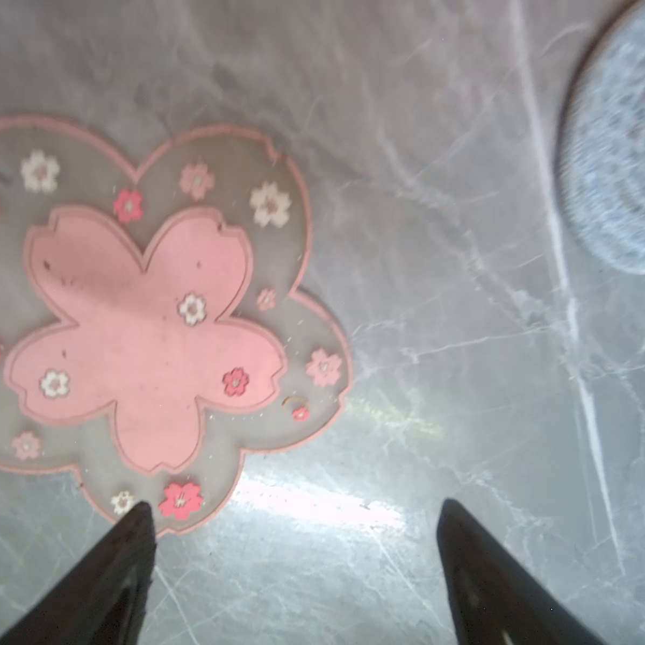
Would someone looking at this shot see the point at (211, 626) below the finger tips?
yes

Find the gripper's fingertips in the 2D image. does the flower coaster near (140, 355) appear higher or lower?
higher

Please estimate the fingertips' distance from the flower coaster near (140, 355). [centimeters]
8 centimeters

